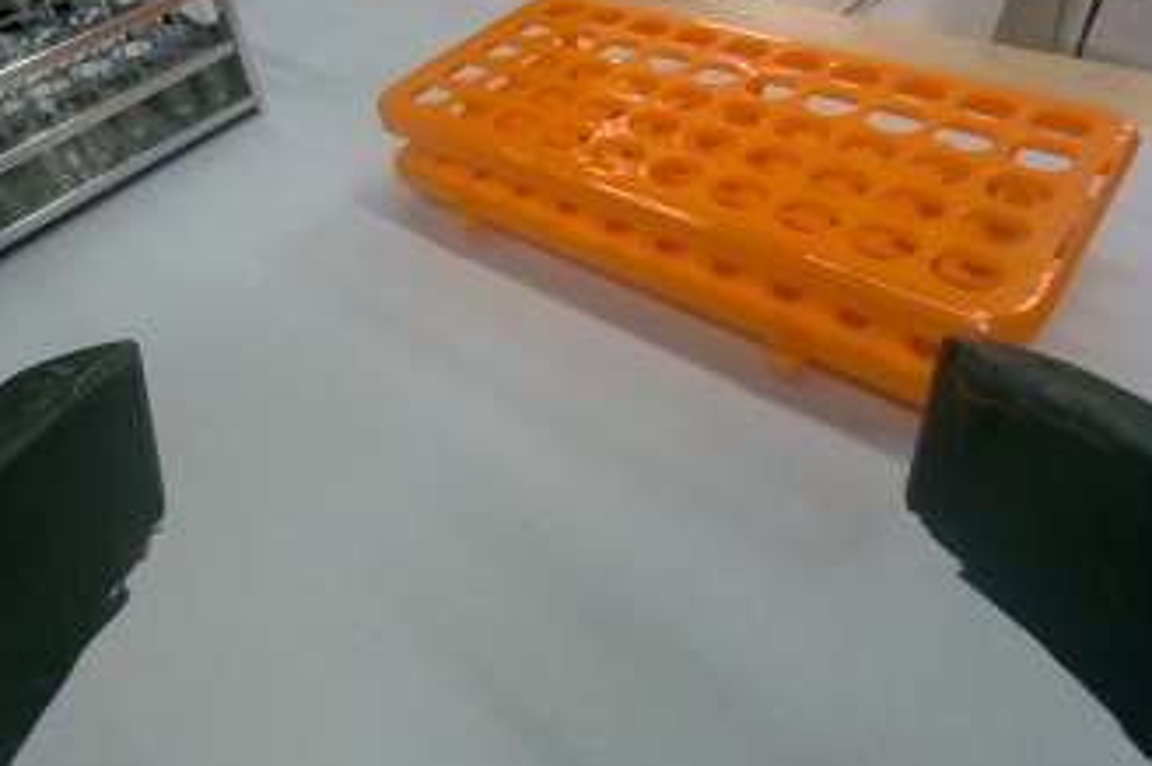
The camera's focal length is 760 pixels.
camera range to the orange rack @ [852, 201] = 23.0 cm
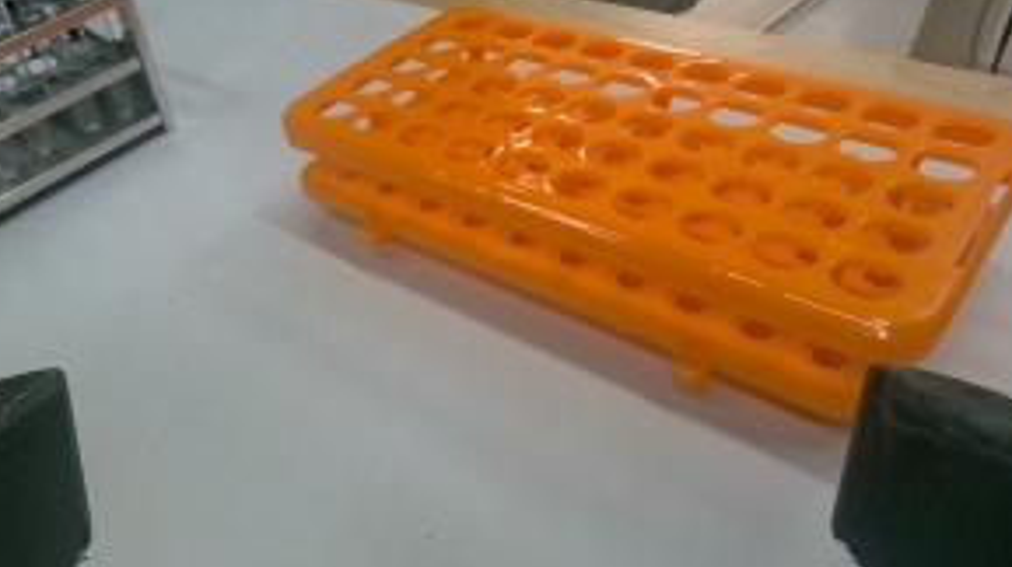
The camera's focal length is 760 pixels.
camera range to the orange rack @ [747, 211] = 23.0 cm
